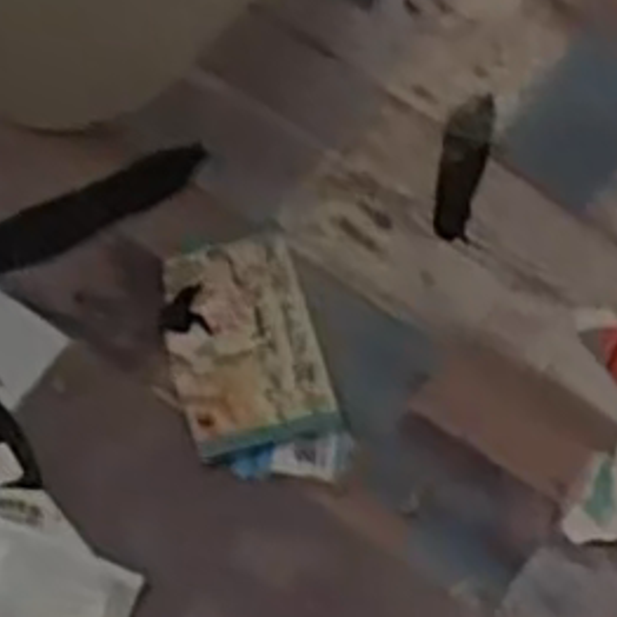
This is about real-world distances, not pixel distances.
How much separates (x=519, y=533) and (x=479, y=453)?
2.79 inches

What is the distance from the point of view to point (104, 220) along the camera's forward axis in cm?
125.3

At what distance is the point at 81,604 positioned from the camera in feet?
3.837

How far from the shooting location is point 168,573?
1190 millimetres

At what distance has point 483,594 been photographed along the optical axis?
121.4 cm

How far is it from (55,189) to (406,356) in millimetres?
327

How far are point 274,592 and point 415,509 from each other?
132mm

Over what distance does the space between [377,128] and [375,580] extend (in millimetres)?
387

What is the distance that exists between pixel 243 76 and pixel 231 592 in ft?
1.423

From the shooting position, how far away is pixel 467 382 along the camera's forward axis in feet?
4.147

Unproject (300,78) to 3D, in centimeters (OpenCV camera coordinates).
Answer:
(-0.8, -19.6, 133.8)

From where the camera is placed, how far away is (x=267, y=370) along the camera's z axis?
124.2cm

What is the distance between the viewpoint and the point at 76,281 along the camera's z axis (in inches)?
48.89

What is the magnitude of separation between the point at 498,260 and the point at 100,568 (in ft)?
1.377

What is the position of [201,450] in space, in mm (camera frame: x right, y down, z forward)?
(-84, 112, 1213)

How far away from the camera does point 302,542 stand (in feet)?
3.985

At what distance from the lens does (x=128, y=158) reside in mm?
1282

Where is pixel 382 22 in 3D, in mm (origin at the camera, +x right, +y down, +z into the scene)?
(63, -247, 1359)

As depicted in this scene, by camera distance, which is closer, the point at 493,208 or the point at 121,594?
the point at 121,594

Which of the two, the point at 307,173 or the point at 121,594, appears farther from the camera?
the point at 307,173
